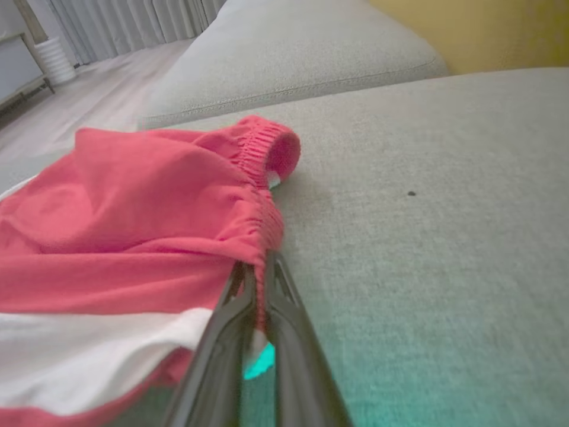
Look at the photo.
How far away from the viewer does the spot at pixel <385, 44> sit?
20 inches.

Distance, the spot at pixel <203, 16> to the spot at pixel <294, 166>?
144 inches.

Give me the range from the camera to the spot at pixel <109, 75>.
100 inches.

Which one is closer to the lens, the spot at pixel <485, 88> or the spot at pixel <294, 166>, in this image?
The spot at pixel <294, 166>.

